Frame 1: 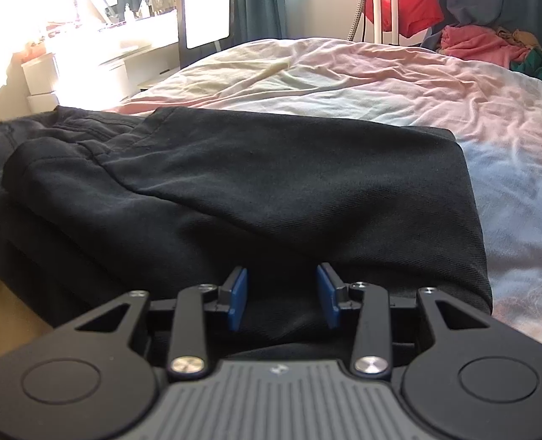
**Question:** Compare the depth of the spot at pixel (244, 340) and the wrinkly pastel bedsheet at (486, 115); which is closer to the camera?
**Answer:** The spot at pixel (244, 340), it seems.

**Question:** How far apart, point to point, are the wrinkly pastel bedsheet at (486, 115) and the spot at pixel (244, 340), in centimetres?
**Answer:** Somewhere around 42.9 cm.

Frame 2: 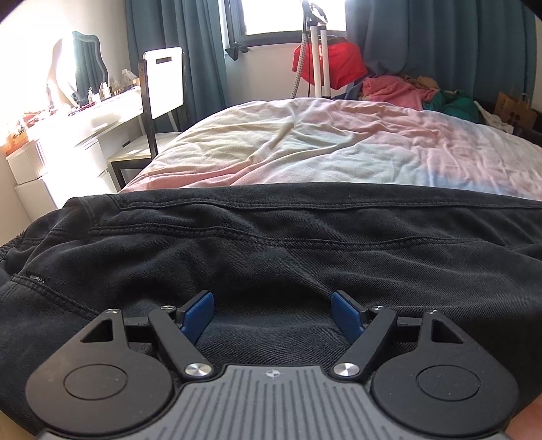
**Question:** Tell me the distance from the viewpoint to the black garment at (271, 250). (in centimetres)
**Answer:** 19.5 cm from the camera.

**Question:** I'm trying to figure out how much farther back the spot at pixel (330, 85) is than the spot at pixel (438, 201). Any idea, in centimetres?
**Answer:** by 92.5 cm

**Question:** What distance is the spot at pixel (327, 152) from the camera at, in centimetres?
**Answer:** Its depth is about 39.5 cm.

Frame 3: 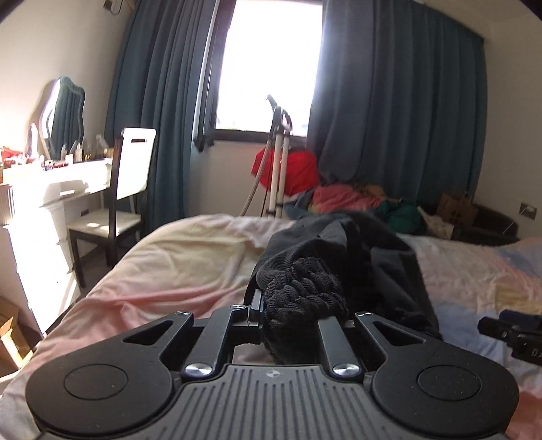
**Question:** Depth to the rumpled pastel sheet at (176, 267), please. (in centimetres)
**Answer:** It's about 43.1 cm away.

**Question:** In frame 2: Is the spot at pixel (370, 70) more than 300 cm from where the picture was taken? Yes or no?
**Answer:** no

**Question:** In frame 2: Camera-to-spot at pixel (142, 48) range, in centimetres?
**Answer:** Close to 129.9 cm.

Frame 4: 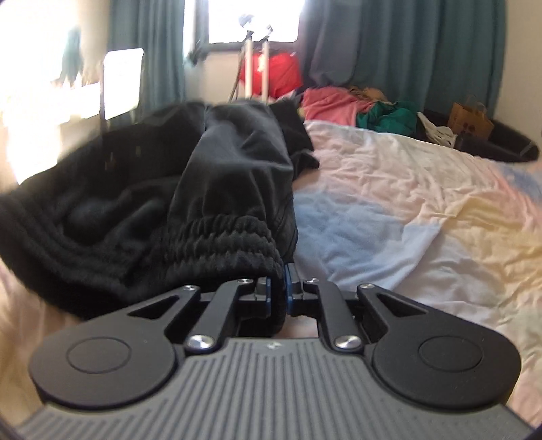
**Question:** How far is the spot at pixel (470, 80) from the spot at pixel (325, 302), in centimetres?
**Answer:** ~200.0 cm

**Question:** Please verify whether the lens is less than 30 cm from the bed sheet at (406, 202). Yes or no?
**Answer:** no

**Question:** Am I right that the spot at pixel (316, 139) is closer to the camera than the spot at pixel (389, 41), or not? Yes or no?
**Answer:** yes

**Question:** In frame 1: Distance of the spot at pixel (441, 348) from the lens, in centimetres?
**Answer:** I'd say 5.8 cm.

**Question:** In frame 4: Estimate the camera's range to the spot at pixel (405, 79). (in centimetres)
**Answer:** The camera is 133.1 cm from the spot at pixel (405, 79).

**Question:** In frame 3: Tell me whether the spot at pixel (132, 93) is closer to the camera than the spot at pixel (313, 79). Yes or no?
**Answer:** yes

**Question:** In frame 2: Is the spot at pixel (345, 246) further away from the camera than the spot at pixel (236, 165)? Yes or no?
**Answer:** no

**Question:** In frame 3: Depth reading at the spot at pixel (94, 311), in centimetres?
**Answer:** Its depth is about 27.9 cm.

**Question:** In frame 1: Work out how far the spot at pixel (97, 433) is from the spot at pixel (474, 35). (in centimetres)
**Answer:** Straight line: 151.3 cm.

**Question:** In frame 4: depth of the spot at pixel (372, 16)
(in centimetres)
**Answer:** 116.0 cm or so.

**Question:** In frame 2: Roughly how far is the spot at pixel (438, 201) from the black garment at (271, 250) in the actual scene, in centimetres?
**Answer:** Estimated: 19.7 cm.

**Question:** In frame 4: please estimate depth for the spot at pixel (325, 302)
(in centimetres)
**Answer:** The depth is 7.8 cm.

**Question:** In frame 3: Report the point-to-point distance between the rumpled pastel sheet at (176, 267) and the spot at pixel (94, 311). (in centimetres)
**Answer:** It comes to 17.8 cm.

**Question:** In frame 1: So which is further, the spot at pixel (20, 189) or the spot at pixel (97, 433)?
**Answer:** Probably the spot at pixel (20, 189).

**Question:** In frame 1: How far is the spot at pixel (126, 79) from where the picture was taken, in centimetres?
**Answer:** It's 119.6 cm away.

